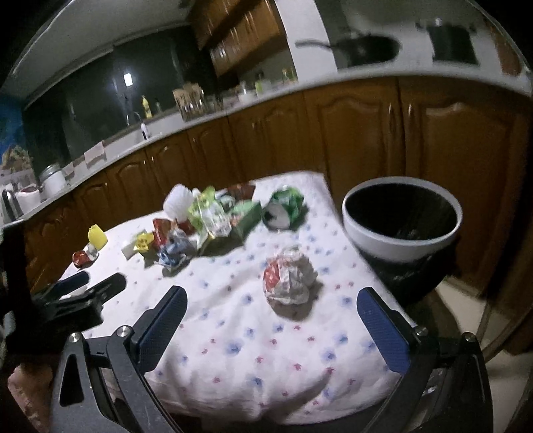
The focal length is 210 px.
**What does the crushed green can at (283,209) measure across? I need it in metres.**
0.055 metres

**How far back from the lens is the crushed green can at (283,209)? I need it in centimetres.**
31.9 centimetres

